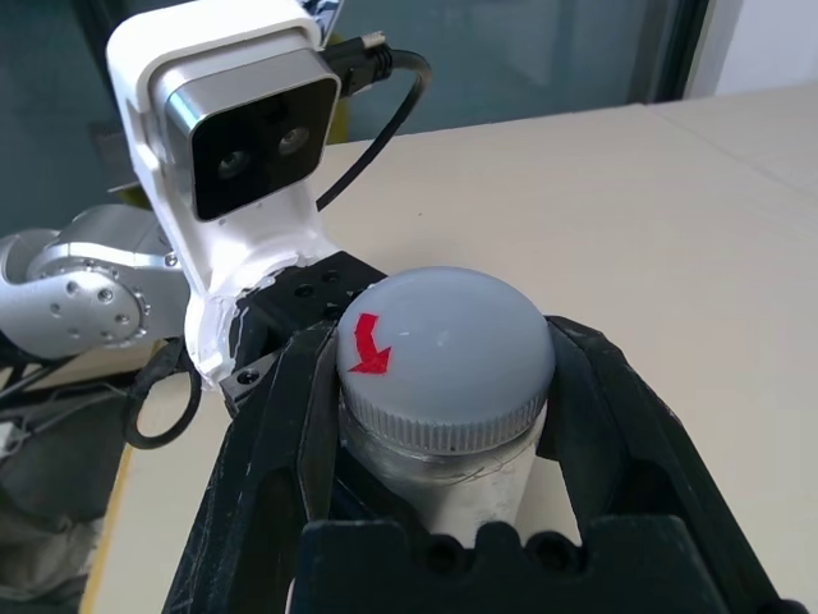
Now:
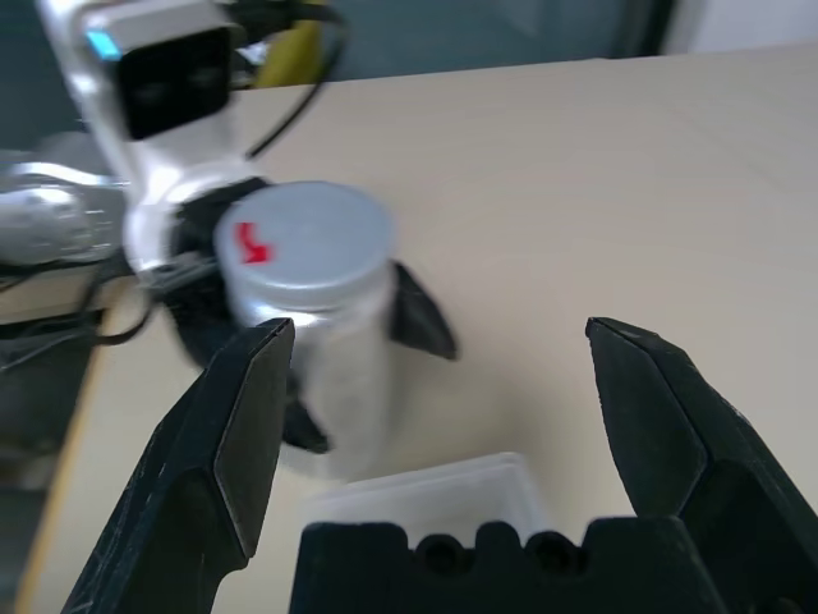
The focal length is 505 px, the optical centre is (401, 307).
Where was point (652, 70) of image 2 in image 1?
[695, 111]
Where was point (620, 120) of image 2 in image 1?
[674, 164]
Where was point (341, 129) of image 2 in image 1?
[378, 184]
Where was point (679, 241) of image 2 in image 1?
[776, 295]
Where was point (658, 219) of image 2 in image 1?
[745, 270]
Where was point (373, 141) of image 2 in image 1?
[414, 195]
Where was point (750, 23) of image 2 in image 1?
[775, 61]
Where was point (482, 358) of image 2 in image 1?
hidden
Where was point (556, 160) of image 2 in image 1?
[614, 209]
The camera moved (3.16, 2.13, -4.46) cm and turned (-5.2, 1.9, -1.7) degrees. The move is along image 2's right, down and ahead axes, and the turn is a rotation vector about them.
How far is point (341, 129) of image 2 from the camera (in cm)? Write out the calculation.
Same point in image 1: (378, 184)
Lens distortion: small
Corrected for the turn = (378, 184) rotated by (5.2, -1.9, 1.7) degrees = (365, 133)
Shift in x = 365 - 341 = 24 px
Pixels from centre = 365 - 401 = -36 px
Depth = (focal length · move right - pixels from centre · move ahead) / shift = (505 · 3.16 - (-36) · (-4.46)) / 24 = (1595.8 - 160.56) / 24 = 1435.24 / 24 = 59.8 cm
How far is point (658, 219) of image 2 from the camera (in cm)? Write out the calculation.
Same point in image 1: (745, 270)
Lens distortion: small
Corrected for the turn = (745, 270) rotated by (5.2, -1.9, 1.7) degrees = (726, 235)
Shift in x = 726 - 658 = 68 px
Pixels from centre = 726 - 401 = 325 px
Depth = (focal length · move right - pixels from centre · move ahead) / shift = (505 · 3.16 - 325 · (-4.46)) / 68 = (1595.8 - (-1449.5)) / 68 = 3045.3 / 68 = 44.8 cm
